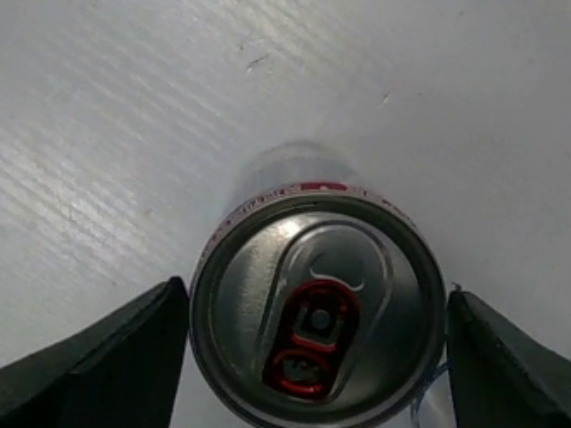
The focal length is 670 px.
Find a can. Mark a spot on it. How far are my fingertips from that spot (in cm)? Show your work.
Where the fingertips would meet: pixel (315, 302), depth ≈ 14.9 cm
Can: pixel (319, 299), depth ≈ 12.9 cm
Forward = object depth - fingertip depth = 12.9 - 14.9 = -2.0 cm
Right of the fingertips ≈ 0.2 cm
Down from the fingertips ≈ -0.3 cm
Straight-line distance = √(forward² + right² + down²) = √((-2.0)² + 0.2² + (-0.3)²) = 2.0 cm
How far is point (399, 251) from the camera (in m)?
0.129
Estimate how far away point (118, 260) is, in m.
0.257
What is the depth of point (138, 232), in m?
0.256
